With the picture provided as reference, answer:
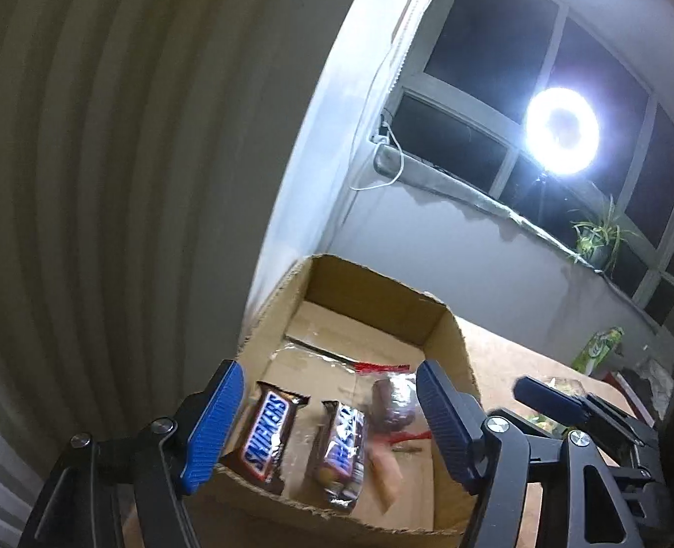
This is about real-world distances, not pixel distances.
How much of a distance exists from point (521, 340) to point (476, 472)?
1.087 m

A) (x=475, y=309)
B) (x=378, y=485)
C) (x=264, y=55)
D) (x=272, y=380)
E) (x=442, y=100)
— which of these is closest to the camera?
(x=264, y=55)

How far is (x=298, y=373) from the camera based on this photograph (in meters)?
0.251

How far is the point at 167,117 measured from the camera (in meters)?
0.169

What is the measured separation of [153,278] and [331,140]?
0.245 meters

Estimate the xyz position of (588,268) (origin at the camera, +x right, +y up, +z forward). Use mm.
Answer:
(876, 31, 795)

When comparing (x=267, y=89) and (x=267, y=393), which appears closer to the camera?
(x=267, y=89)

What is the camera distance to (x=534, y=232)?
79.2 cm

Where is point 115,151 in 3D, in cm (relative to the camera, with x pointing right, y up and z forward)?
(-15.9, 9.1, 16.6)

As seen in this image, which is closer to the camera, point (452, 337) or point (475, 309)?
point (452, 337)

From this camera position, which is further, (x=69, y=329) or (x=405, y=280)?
(x=405, y=280)

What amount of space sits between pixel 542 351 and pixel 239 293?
3.790 ft

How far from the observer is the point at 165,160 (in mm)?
182

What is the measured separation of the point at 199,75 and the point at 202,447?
0.204 metres

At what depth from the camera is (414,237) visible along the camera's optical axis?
852 mm

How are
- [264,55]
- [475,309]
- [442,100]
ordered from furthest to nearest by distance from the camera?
1. [442,100]
2. [475,309]
3. [264,55]

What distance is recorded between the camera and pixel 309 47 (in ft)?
0.458

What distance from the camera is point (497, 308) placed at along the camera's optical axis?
896 mm

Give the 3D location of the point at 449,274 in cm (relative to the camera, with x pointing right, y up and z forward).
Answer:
(33.9, -0.1, 87.8)

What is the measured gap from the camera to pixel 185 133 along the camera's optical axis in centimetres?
17.2

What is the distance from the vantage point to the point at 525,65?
1134mm

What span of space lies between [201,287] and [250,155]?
107mm

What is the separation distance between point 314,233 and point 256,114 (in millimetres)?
463
